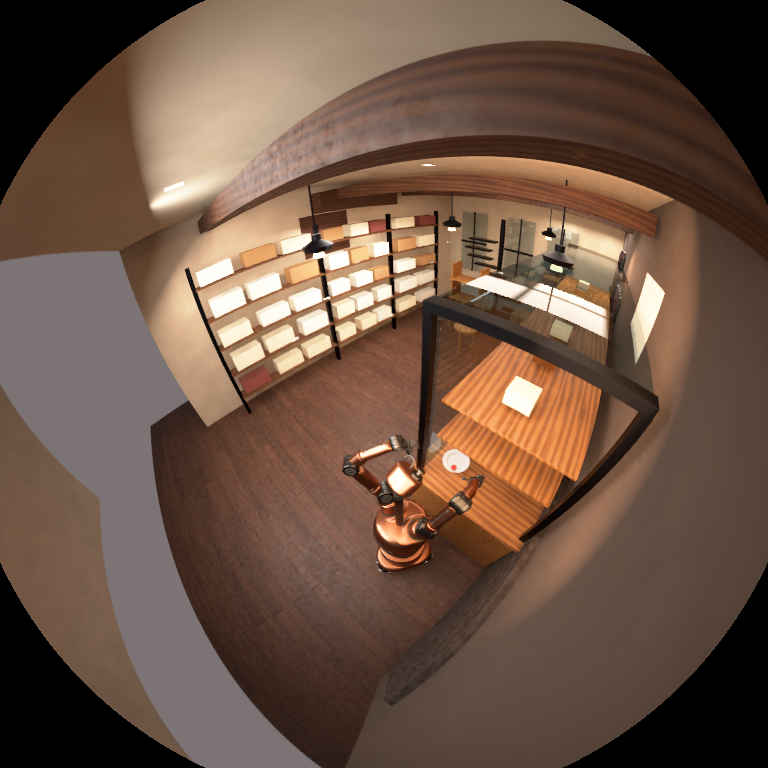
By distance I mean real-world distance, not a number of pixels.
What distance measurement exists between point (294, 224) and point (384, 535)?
402.4 centimetres

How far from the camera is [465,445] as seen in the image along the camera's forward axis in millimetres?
1550

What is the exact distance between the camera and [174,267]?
7.369 ft

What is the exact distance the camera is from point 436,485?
176.3 centimetres

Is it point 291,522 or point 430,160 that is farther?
point 291,522

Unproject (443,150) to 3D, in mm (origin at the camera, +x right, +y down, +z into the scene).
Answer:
(119, -467, 349)

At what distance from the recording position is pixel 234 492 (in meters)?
2.689

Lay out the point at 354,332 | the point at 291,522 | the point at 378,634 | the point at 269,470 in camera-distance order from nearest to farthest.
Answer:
1. the point at 378,634
2. the point at 291,522
3. the point at 269,470
4. the point at 354,332

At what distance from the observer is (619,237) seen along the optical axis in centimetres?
283.7

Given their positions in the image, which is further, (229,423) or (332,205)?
(229,423)

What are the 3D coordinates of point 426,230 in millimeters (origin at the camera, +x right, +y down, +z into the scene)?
(987, -3563, 5138)

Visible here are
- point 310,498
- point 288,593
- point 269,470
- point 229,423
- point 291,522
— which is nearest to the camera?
point 288,593

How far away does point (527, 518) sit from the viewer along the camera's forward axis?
145.3 cm

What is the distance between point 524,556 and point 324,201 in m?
4.441

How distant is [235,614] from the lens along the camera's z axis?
1527mm

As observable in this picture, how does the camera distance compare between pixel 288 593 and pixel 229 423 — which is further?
pixel 229 423

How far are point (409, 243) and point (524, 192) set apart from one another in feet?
10.799

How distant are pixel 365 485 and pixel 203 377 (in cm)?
329.1

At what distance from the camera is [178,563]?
1828 millimetres

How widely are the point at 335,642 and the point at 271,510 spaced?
1.651 meters

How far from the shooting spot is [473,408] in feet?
4.418

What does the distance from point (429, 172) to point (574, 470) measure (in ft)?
11.124

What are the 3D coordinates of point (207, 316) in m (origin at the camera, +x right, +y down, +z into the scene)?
(-2.478, -0.948, 2.906)
